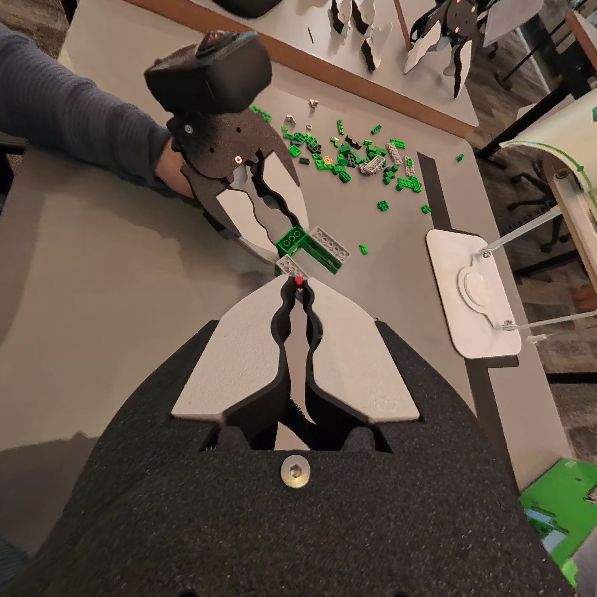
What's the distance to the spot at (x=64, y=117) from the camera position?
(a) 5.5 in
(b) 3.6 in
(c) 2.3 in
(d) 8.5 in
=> d
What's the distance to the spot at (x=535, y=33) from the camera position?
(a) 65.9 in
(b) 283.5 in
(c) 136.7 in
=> c
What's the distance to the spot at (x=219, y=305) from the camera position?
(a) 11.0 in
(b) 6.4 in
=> a
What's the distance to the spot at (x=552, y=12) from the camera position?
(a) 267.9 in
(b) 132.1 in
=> b
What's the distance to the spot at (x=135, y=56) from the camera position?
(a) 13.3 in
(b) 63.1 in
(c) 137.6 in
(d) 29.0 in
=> a
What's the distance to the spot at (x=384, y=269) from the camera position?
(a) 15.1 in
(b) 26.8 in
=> a
